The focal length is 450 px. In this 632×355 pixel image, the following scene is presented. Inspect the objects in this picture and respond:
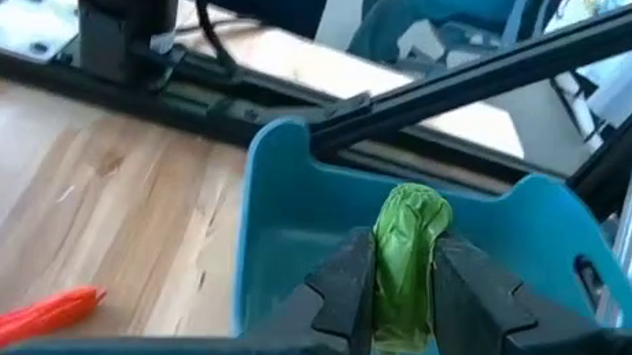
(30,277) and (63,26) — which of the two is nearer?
(30,277)

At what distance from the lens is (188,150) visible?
30.9 cm

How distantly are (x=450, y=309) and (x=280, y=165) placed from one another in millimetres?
178

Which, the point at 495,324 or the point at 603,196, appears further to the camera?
the point at 603,196

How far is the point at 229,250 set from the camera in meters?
0.263

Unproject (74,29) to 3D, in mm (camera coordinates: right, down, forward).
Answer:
(-165, -102, 322)

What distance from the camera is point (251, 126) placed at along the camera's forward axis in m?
0.314

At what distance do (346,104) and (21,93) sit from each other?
0.681 feet

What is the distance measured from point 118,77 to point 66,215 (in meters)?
0.098

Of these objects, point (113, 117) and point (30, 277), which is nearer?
point (30, 277)

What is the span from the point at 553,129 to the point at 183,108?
2698 millimetres

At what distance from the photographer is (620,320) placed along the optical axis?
224mm

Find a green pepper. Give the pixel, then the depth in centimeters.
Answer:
(409, 258), 9.4 centimeters

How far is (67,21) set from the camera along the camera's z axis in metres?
0.327

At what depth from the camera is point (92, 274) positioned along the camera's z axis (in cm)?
23.1

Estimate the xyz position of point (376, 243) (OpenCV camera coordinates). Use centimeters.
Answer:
(1.4, 1.5, 9.9)

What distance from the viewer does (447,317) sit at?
0.080 m

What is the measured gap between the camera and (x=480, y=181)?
366 millimetres
